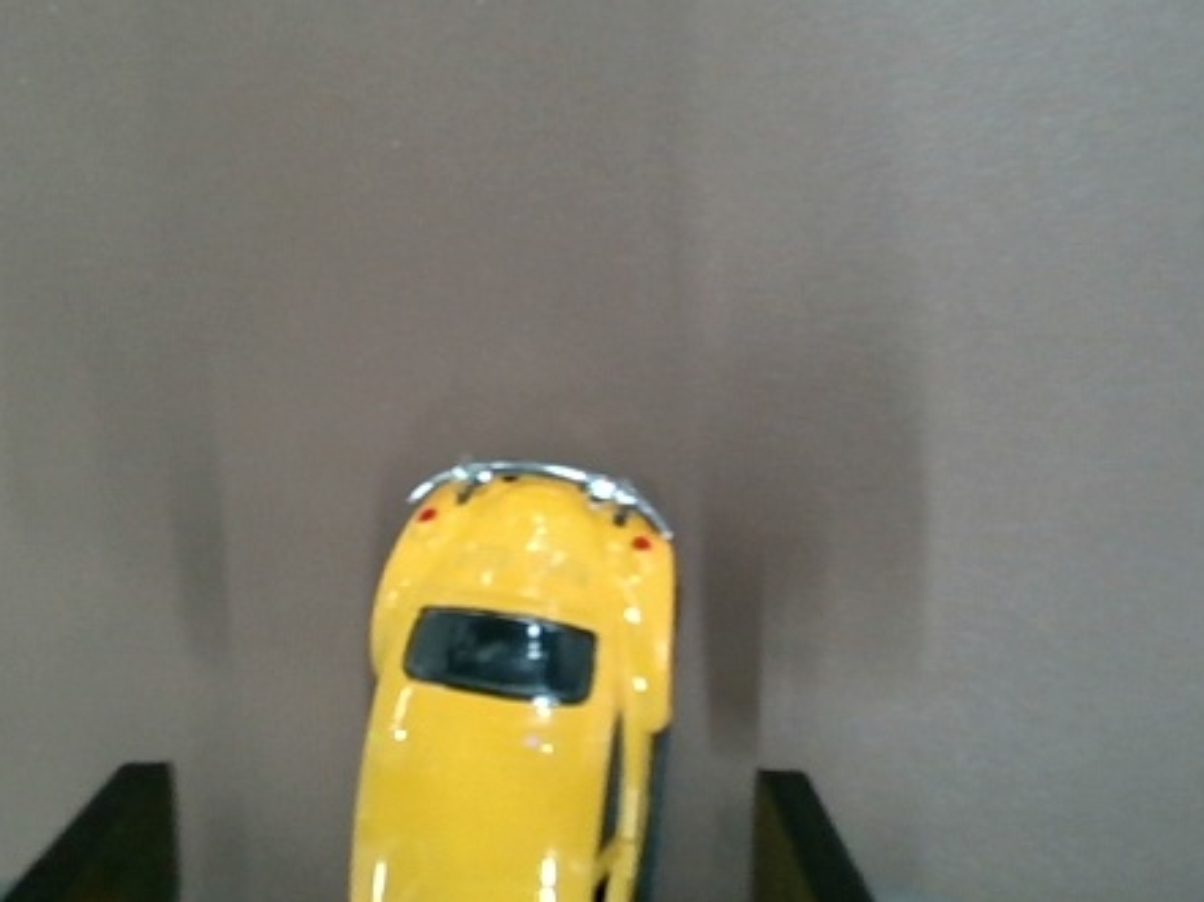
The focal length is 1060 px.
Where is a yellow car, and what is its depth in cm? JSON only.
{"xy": [527, 587], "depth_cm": 15.1}
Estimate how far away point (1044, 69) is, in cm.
15.1
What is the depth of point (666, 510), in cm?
16.7
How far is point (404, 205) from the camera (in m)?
0.169
